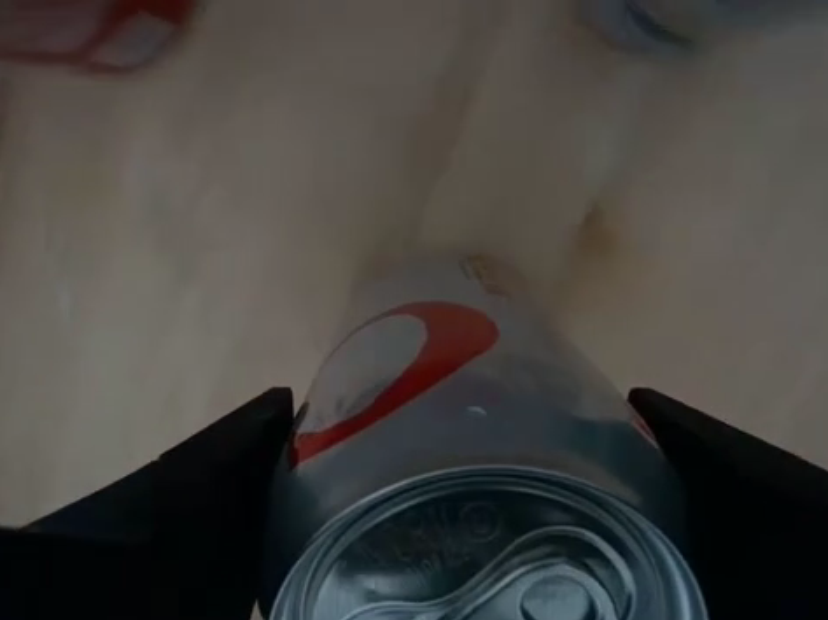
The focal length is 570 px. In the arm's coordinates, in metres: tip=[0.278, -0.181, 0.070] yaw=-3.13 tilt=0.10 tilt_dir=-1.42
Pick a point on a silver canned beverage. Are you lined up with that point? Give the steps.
Silver canned beverage: at (478, 496)
Where the gripper would land: (458, 419)
Offset right in the image ≈ -0.001 m
Offset up in the image ≈ 0.008 m (as if seen from straight overhead; perspective puts the point's pixel below the landing spot)
Image right, in the arm's axes = (cos(yaw), sin(yaw)) = (cos(-3.13), sin(-3.13)) = (-1.000, -0.012)
Image up, in the arm's axes = (-sin(yaw), cos(yaw)) = (0.012, -1.000)
Move = offset right * image right + offset up * image up = -0.001 * (-1.000, -0.012) + 0.008 * (0.012, -1.000) = (0.001, -0.008) m
New position = tip + move = (0.278, -0.181) + (0.001, -0.008) = (0.279, -0.189) m
Distance to move = sqrt(0.001^2 + (-0.008)^2) = 0.008 m
Lined up (within 0.02 m)? 0.008 < 0.02, so yes
